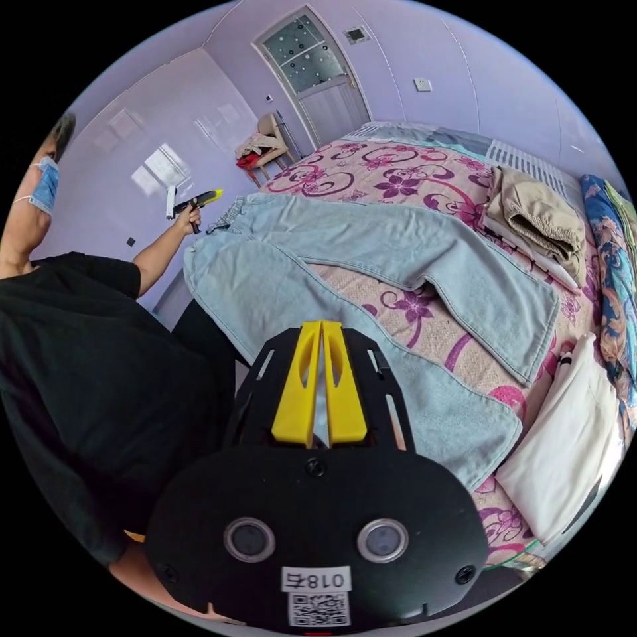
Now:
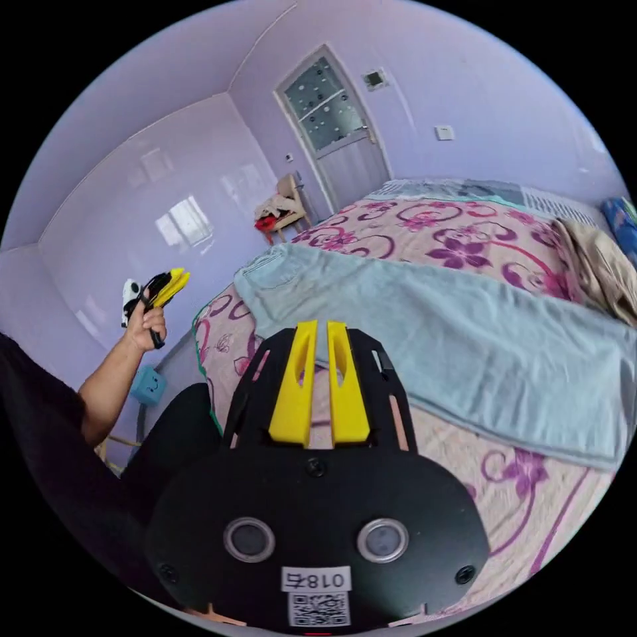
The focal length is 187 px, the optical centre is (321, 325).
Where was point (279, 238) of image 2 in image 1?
[261, 174]
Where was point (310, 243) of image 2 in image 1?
[290, 178]
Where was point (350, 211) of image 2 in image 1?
[325, 150]
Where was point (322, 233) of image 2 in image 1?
[300, 170]
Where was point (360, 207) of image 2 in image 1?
[335, 147]
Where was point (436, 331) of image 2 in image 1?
[363, 229]
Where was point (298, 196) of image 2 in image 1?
[280, 134]
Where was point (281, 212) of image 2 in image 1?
[262, 150]
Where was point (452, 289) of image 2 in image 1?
[381, 207]
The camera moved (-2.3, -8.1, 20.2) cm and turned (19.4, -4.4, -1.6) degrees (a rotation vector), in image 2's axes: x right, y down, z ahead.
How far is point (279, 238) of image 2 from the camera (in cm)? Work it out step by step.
In image 1: (261, 174)
Lens distortion: too large to triangulate
Estimated depth ~ 205.3 cm
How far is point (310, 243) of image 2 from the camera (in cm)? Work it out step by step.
In image 1: (290, 178)
Lens distortion: too large to triangulate
Estimated depth ~ 65.2 cm
